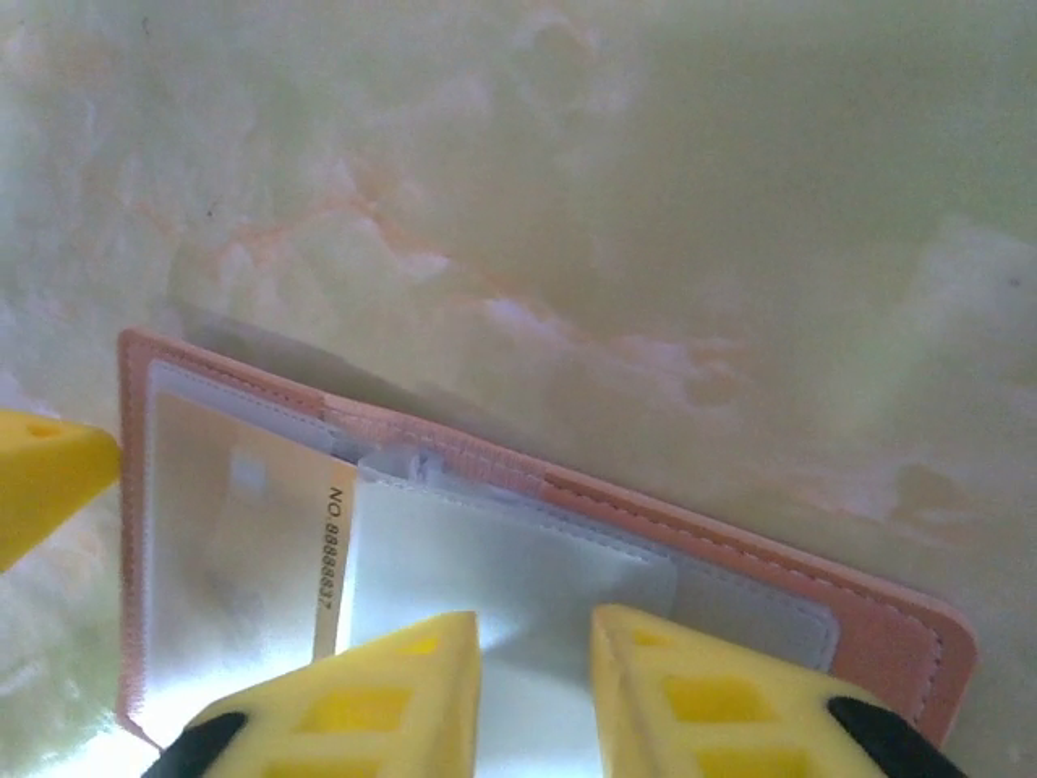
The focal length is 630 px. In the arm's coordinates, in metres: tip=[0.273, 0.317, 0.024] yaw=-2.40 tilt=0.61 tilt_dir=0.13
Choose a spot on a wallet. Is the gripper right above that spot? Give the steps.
Wallet: pixel (462, 522)
Spot straight below the gripper: (548, 624)
Offset right in the image ≈ -0.013 m
Offset up in the image ≈ 0.015 m
Image right, in the arm's axes = (cos(yaw), sin(yaw)) = (cos(-2.40), sin(-2.40)) = (-0.737, -0.675)
Image up, in the arm's axes = (-sin(yaw), cos(yaw)) = (0.675, -0.737)
Move = offset right × image right + offset up × image up = -0.013 × (-0.737, -0.675) + 0.015 × (0.675, -0.737) = (0.020, -0.002) m
New position = tip + move = (0.273, 0.317) + (0.020, -0.002) = (0.293, 0.315) m
Distance to move = √(0.020² + (-0.002)²) = 0.02010 m
Lined up (within 0.02 m)? 0.02010 ≥ 0.02, so no
